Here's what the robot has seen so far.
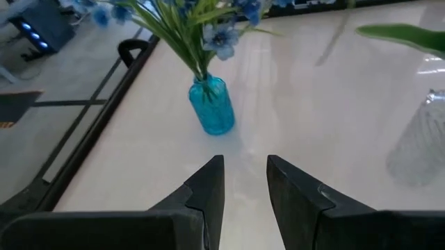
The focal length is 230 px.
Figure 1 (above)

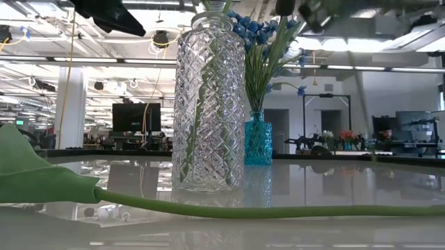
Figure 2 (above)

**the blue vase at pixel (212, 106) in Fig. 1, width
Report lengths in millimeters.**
60 millimetres

